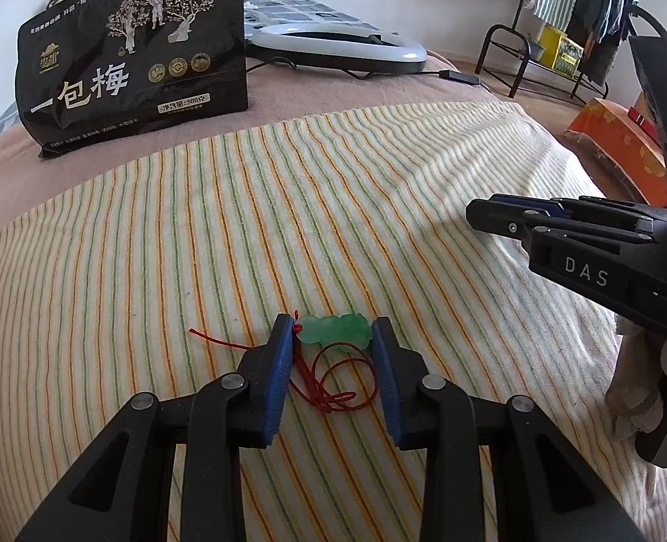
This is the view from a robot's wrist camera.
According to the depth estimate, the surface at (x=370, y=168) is 7.6 inches from the camera.
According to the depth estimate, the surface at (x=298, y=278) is 5.6 inches from the camera.
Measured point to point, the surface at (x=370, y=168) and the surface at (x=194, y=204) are 4.5 inches apart.
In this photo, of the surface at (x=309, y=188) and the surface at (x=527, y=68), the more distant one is the surface at (x=527, y=68).
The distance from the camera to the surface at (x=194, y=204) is 6.3 inches.
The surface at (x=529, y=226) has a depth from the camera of 4.9 inches.
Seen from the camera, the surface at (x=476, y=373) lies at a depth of 4.9 inches.
